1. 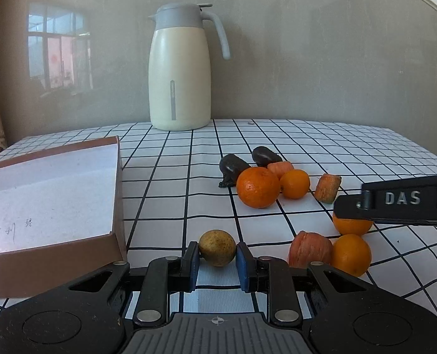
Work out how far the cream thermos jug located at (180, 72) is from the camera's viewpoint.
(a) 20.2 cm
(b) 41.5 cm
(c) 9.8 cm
(b) 41.5 cm
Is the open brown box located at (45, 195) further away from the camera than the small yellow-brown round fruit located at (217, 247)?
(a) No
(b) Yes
(b) Yes
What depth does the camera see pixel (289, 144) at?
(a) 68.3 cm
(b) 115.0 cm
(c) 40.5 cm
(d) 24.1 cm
(c) 40.5 cm
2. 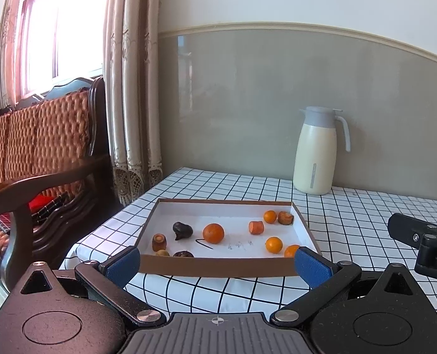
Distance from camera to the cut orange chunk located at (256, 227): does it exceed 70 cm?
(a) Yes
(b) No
(b) No
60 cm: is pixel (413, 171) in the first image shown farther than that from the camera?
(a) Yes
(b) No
(b) No
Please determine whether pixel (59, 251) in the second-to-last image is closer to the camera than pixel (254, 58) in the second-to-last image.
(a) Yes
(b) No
(a) Yes
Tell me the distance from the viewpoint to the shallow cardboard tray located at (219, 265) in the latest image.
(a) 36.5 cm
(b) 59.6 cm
(a) 36.5 cm
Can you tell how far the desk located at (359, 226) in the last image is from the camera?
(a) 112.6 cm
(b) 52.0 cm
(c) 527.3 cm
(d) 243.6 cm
(b) 52.0 cm
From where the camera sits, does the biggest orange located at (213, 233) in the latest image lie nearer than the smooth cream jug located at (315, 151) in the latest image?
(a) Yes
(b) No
(a) Yes
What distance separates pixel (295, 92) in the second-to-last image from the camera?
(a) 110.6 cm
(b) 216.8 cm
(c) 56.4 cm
(c) 56.4 cm
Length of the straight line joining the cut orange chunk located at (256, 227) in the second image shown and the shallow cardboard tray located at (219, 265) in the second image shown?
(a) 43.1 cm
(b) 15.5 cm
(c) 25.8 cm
(b) 15.5 cm
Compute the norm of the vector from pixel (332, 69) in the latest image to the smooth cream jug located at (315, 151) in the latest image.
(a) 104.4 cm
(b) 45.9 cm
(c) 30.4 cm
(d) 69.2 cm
(c) 30.4 cm
